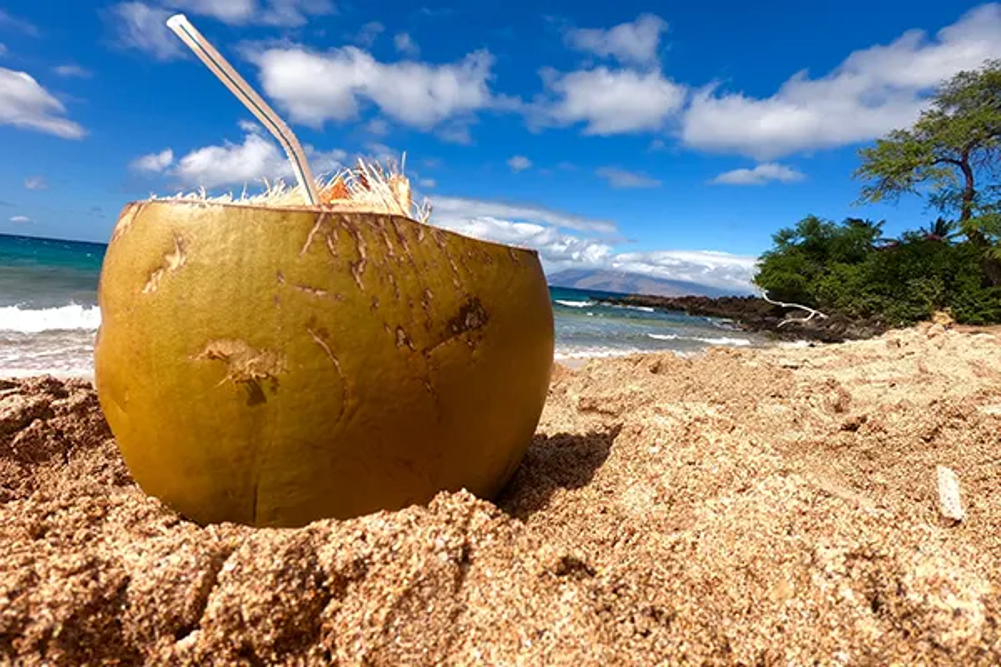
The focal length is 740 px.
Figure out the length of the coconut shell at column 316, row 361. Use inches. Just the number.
6.3

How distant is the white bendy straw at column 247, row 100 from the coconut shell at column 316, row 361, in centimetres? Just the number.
9.9

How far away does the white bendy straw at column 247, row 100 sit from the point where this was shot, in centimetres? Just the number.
26.9

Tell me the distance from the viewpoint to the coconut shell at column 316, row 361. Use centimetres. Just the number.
25.5

